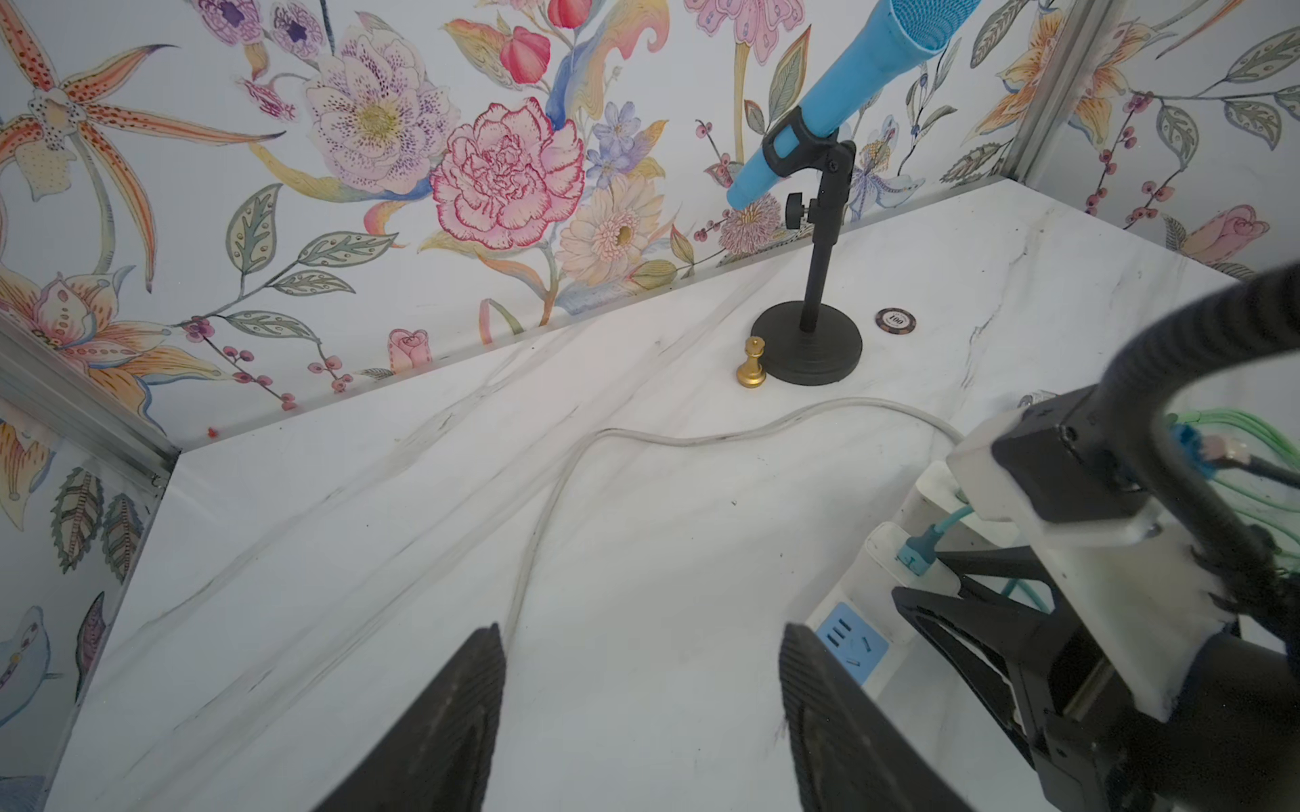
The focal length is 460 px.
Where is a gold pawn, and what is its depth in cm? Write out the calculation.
Position in the image: (751, 376)
Edge pixels: (751, 336), (751, 388)
Apparent size = 388 - 336 = 52 px
Actual size ≈ 4.8 cm
Distance = focal length · actual size / apparent size = 460 · 4.8 / 52 = 42.5 cm
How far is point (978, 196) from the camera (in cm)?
64.6
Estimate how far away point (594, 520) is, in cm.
37.6
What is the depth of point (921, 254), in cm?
57.4
